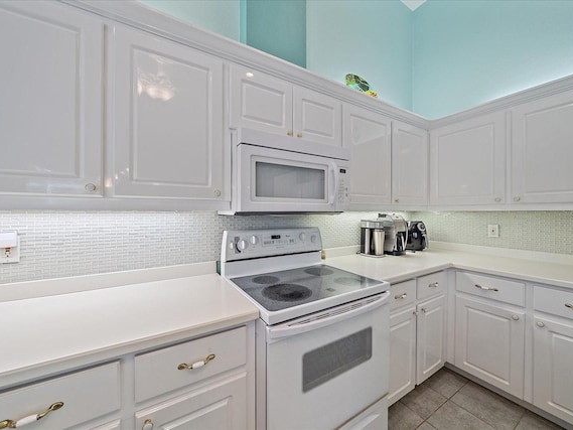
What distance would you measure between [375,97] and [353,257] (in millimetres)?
1273

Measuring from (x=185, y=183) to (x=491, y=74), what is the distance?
2.78 meters

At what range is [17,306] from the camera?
0.98 metres

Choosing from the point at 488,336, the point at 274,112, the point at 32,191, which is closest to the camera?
the point at 32,191

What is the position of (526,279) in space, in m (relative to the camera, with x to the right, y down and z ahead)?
(1.45, 0.39, 1.49)

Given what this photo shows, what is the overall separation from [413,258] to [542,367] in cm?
91

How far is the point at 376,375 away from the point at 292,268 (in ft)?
2.40

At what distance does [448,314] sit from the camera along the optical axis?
1846 mm

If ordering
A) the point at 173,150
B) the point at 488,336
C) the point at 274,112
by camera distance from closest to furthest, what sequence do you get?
the point at 173,150, the point at 274,112, the point at 488,336

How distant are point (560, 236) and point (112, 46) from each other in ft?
9.77

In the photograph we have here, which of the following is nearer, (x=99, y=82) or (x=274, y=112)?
(x=99, y=82)

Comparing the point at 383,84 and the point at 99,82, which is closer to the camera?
the point at 99,82

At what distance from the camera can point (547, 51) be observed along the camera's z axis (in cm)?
189

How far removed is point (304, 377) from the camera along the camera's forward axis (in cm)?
103

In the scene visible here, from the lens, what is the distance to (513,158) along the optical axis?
1.80 metres

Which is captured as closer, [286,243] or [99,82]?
[99,82]

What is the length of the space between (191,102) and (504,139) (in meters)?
2.20

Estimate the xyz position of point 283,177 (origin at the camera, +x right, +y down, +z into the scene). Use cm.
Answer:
(-2, -21, 137)

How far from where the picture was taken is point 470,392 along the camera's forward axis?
1736mm

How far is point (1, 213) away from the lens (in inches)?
40.5

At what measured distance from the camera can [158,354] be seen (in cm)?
79

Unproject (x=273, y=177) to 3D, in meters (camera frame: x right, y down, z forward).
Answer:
(-0.07, -0.20, 1.34)

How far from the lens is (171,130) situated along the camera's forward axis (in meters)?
1.11
